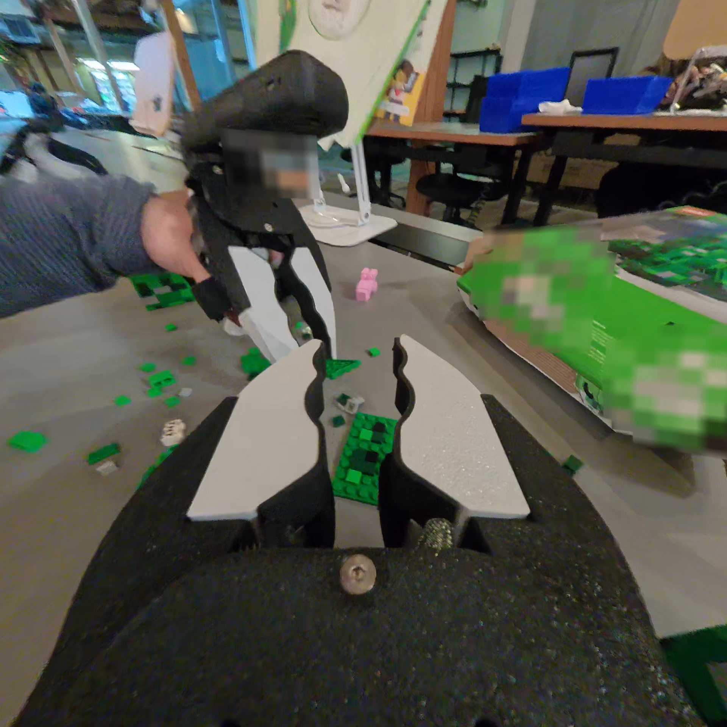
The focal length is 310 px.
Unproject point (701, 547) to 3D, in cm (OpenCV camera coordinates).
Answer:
(17.9, 9.7, 16.1)

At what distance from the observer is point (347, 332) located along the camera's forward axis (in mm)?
316

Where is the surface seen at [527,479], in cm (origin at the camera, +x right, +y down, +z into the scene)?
(3.7, 2.6, 6.9)

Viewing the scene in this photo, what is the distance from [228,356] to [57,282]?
12.5cm

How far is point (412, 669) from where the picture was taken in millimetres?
40

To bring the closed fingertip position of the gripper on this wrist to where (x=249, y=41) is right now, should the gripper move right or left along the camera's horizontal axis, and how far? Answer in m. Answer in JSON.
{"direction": "left", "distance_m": 1.858}

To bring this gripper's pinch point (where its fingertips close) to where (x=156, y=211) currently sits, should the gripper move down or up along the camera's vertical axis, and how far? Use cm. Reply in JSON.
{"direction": "up", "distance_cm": 9.9}

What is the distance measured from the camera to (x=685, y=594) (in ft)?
0.480

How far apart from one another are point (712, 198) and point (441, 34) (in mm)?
2056

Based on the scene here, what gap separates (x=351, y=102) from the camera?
1.224ft

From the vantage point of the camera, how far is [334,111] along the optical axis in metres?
0.162

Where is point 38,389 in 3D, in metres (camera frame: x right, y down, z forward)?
(-0.273, 0.021, 0.257)

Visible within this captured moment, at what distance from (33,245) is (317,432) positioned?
25.5 centimetres

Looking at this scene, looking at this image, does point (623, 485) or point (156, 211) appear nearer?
point (623, 485)

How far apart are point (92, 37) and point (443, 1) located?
7.382 metres

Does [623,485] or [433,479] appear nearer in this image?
[433,479]

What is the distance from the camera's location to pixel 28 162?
511 mm

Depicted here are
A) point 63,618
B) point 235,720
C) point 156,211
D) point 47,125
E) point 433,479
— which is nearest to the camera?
point 235,720

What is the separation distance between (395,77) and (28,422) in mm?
494

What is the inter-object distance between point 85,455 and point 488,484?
0.853 feet

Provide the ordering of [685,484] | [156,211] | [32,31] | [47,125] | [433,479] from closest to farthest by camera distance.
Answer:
[433,479] → [685,484] → [156,211] → [47,125] → [32,31]

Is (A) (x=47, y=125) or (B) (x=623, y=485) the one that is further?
(A) (x=47, y=125)

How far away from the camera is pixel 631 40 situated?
2.407 meters

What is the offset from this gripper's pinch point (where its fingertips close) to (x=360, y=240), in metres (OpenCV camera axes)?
(-0.004, -0.195, 0.362)

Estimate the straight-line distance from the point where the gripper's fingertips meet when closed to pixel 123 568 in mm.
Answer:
109

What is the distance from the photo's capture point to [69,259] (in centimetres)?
21.2

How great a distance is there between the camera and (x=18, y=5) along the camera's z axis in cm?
414.9
